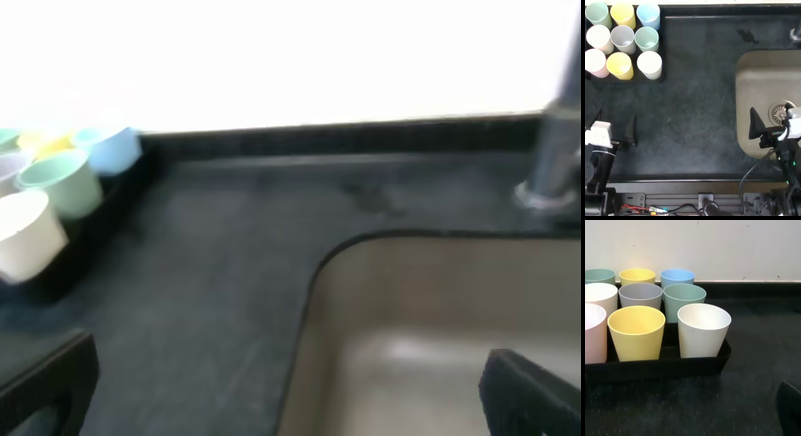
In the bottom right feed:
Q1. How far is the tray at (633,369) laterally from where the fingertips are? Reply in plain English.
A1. My estimate is 2.4 inches left.

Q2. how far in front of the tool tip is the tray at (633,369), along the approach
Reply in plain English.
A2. About 5.5 inches, forward only.

